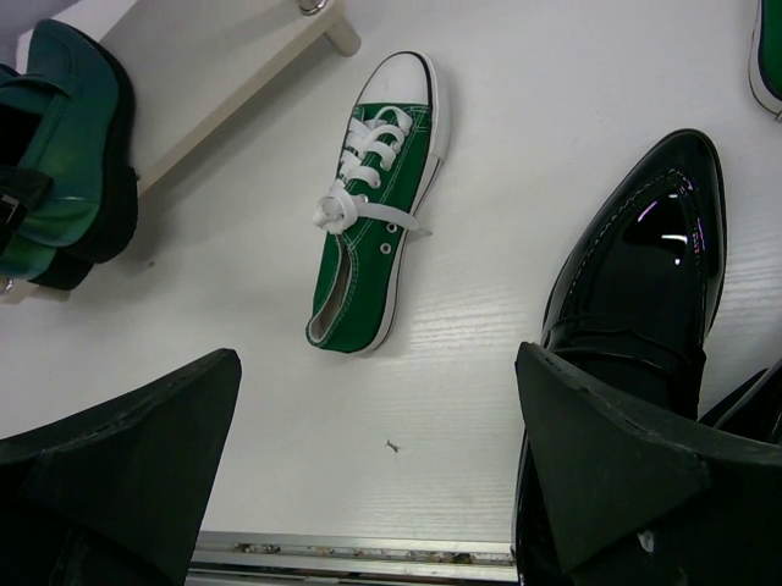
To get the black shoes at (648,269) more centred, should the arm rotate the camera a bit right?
Yes
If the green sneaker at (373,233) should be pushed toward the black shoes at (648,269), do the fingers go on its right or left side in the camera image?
Left
